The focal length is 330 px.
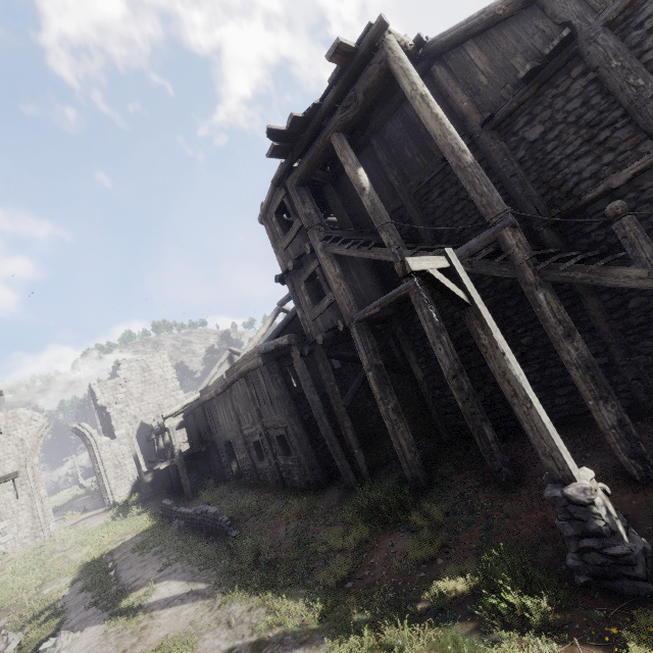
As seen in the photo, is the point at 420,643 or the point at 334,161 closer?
the point at 420,643

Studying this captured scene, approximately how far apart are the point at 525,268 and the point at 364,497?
22.3ft

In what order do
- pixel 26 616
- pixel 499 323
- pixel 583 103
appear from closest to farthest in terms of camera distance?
pixel 583 103, pixel 499 323, pixel 26 616

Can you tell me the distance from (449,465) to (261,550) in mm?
5596

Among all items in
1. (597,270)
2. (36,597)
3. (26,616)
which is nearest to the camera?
(597,270)

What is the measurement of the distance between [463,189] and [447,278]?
17.7 ft

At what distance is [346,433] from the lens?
10.9m

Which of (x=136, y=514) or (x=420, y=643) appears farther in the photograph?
(x=136, y=514)

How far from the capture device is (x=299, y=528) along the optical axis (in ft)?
31.4

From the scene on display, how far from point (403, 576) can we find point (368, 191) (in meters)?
8.48

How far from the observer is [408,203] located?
1003 cm

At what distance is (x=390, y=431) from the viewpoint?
920cm

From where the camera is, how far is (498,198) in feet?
21.2

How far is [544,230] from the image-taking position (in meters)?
7.67

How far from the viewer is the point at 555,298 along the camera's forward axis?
238 inches

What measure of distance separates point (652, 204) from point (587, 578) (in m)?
6.77

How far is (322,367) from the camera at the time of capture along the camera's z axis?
36.9 ft

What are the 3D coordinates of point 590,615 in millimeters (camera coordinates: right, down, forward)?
(3067, 3364, 3797)

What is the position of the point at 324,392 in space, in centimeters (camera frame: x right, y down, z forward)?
(-7, 284, 1409)

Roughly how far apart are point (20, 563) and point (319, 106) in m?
25.8

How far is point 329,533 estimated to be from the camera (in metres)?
8.55

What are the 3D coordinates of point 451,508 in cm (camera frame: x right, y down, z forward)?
(274, 400, 717)

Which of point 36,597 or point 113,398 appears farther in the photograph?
point 113,398
